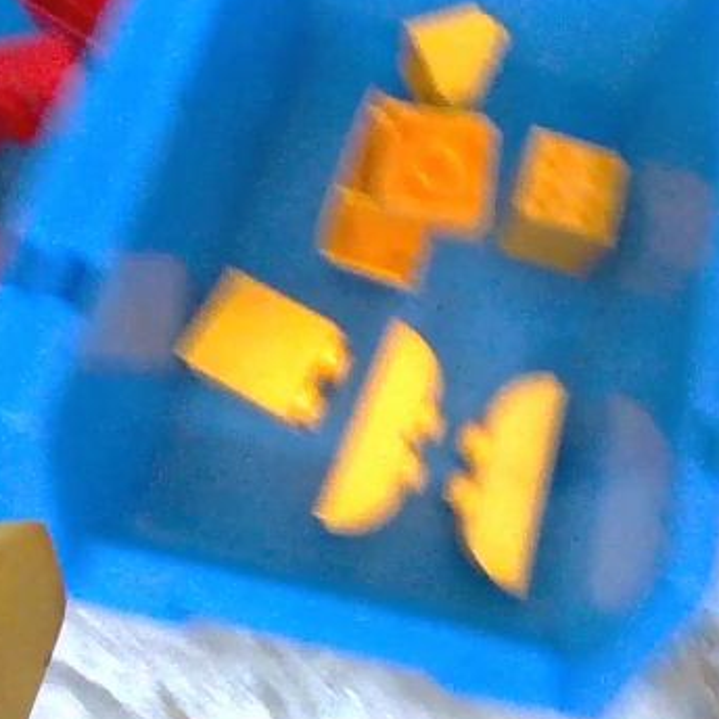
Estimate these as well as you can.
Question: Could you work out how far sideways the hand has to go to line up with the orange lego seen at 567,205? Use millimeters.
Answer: right: 37 millimeters

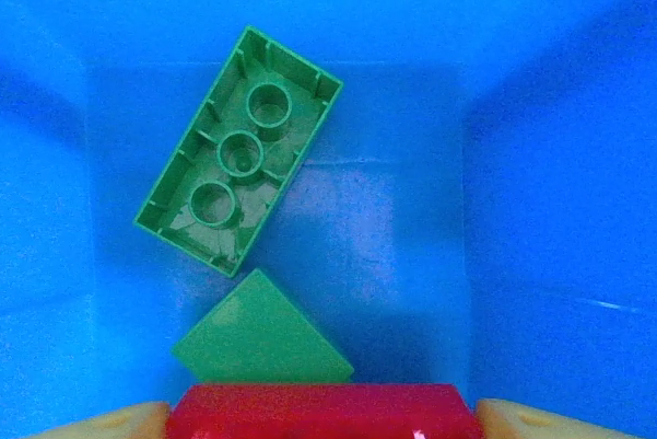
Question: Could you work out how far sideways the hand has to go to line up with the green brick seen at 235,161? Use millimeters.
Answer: left: 27 millimeters

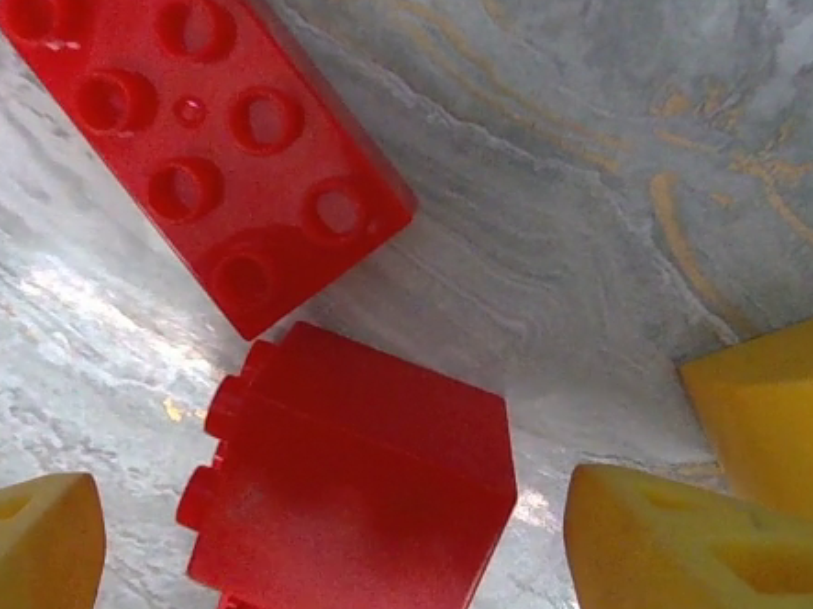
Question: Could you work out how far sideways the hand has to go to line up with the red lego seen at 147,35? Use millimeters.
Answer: left: 26 millimeters

